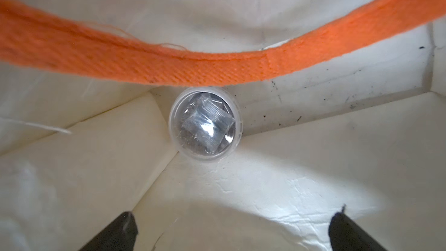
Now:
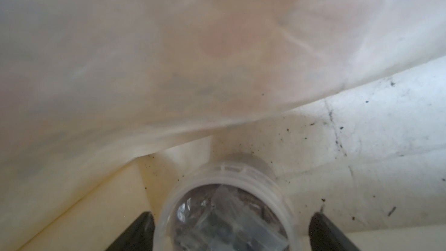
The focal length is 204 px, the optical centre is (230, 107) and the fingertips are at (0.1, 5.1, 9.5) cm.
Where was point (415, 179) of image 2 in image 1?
[311, 100]
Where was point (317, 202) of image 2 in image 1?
[261, 117]
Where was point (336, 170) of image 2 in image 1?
[271, 98]
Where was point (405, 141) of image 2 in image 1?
[307, 79]
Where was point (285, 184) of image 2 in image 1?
[243, 109]
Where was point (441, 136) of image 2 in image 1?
[324, 75]
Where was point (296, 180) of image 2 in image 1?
[250, 106]
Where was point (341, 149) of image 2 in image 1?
[274, 86]
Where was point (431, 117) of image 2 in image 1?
[319, 65]
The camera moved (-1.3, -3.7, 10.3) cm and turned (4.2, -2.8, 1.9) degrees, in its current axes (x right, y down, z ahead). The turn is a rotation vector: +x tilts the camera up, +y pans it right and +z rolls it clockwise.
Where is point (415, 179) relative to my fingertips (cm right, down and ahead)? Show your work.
Same point in image 1: (311, 100)
Lens distortion: small
Without the rotation = (311, 100) rotated by (-4.2, 2.8, -1.9) degrees = (323, 112)
Shift in x = 323 - 415 = -92 px
Pixels from centre = 323 - 230 = 93 px
Depth = (focal length * move right - pixels from centre * move ahead) / shift = (204 * (-1.3) - 93 * 10.3) / (-92) = (-265.2 - 957.9) / (-92) = -1223.1 / (-92) = 13.3 cm
Right of the camera ~ 12.1 cm
Down from the camera ~ 4.4 cm
Offset = (right, down, depth) - fingertips = (12.1, 4.4, 13.3) - (0.1, 5.1, 9.5) = (12.0, -0.7, 3.8) cm
Between the fingers? no
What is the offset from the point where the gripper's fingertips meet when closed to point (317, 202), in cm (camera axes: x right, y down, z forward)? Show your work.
Same point in image 1: (261, 117)
Lens distortion: small, but non-square pixels can throw off triangulation
Depth by eye ~ 14.3 cm
Right of the camera ~ 6.1 cm
Down from the camera ~ 6.2 cm
Offset = (right, down, depth) - fingertips = (6.1, 6.2, 14.3) - (0.1, 5.1, 9.5) = (6.0, 1.1, 4.8) cm
Between the fingers? no
